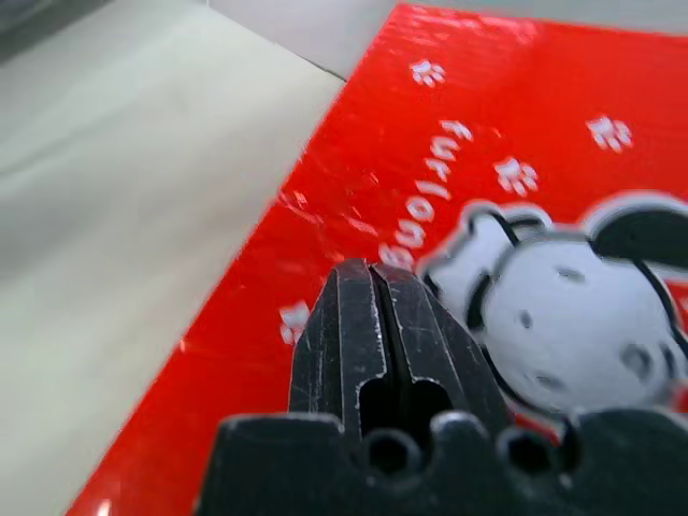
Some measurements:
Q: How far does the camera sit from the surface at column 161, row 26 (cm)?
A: Estimated at 31.3 cm.
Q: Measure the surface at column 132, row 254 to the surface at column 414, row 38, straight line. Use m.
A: About 0.156 m.
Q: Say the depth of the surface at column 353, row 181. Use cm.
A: 13.8 cm from the camera.
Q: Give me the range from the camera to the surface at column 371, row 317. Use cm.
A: I'd estimate 7.1 cm.
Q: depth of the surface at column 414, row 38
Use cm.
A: It's roughly 17.4 cm from the lens.
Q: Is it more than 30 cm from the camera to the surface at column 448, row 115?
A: no
